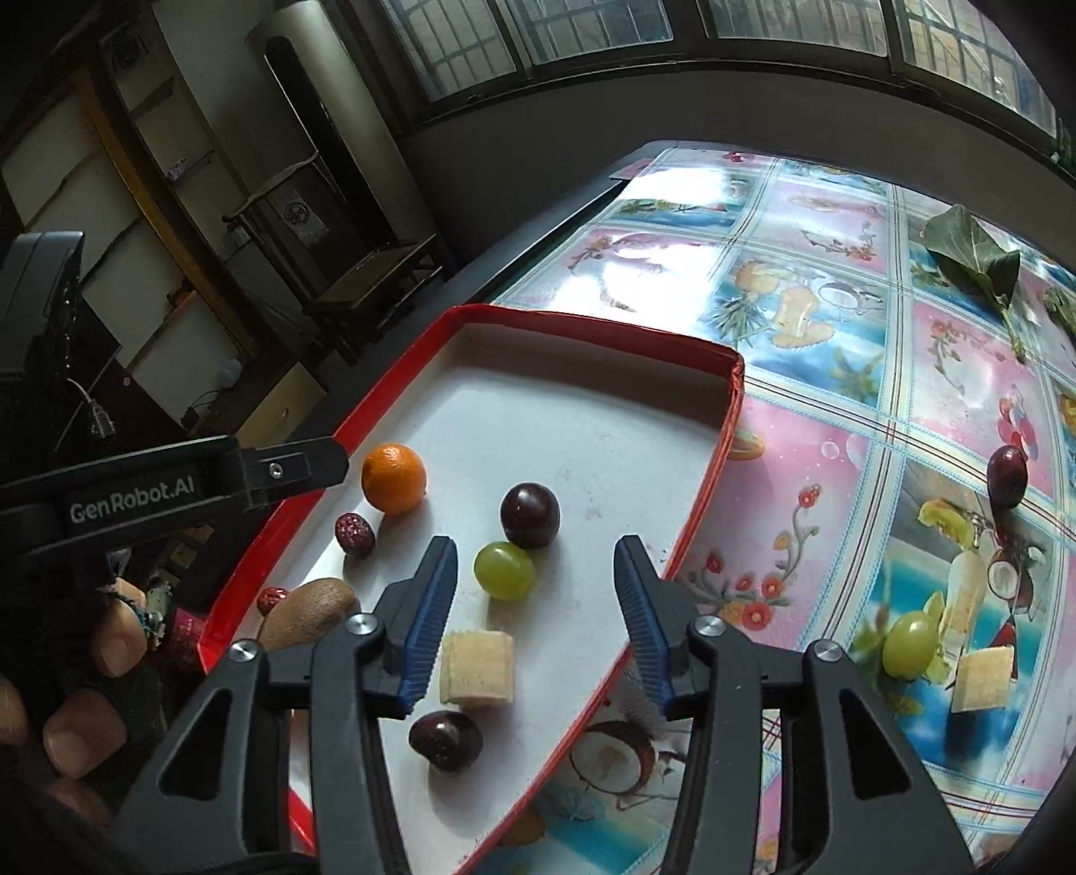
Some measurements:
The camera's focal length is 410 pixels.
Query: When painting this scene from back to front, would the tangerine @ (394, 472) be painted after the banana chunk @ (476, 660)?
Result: no
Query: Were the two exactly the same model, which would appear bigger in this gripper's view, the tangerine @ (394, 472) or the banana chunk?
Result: the banana chunk
